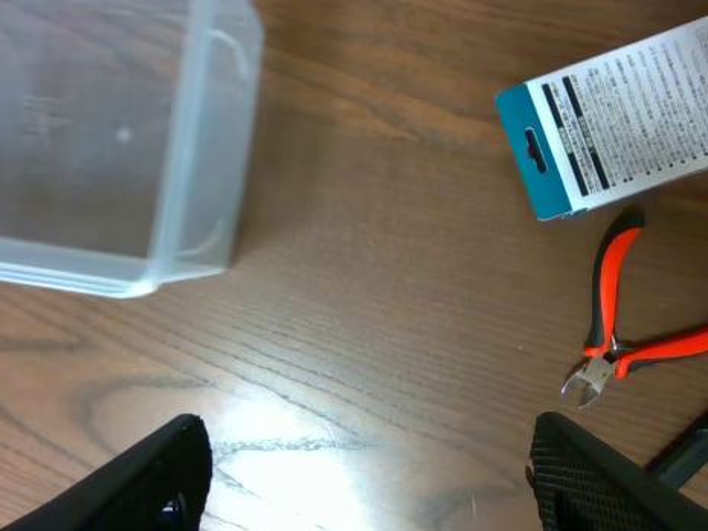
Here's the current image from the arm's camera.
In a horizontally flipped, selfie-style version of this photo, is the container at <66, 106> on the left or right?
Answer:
right
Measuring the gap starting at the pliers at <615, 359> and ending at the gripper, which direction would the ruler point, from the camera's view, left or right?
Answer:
left
